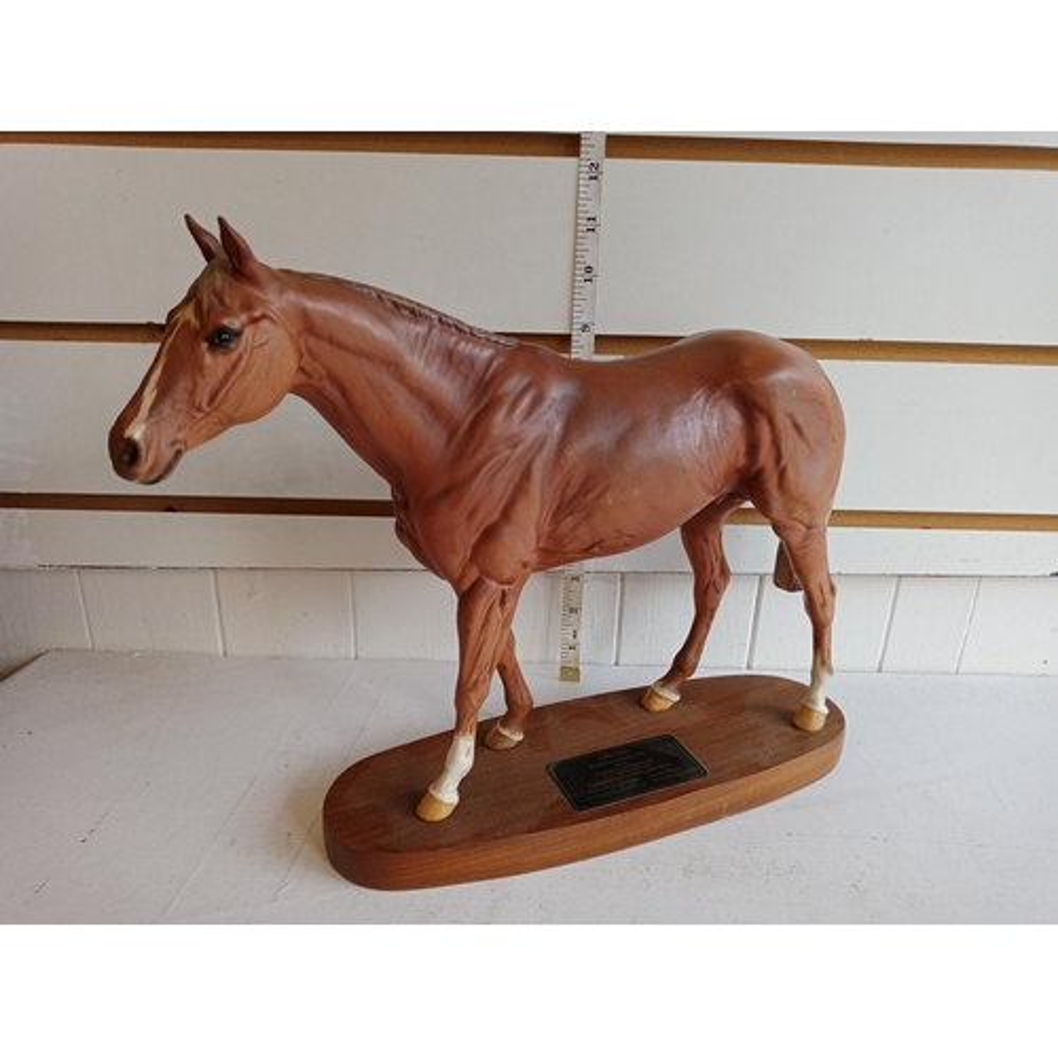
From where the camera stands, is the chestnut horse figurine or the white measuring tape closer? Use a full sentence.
Of the chestnut horse figurine and the white measuring tape, the lower depth value goes to the chestnut horse figurine.

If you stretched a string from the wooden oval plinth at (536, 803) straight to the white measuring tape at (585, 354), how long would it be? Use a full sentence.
A straight line from the wooden oval plinth at (536, 803) to the white measuring tape at (585, 354) would be 10.4 in long.

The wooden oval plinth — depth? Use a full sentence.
The estimated depth of the wooden oval plinth from the camera is 20.1 in.

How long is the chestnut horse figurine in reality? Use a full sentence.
In the real world, the longest dimension of the chestnut horse figurine is about 12.9 in.

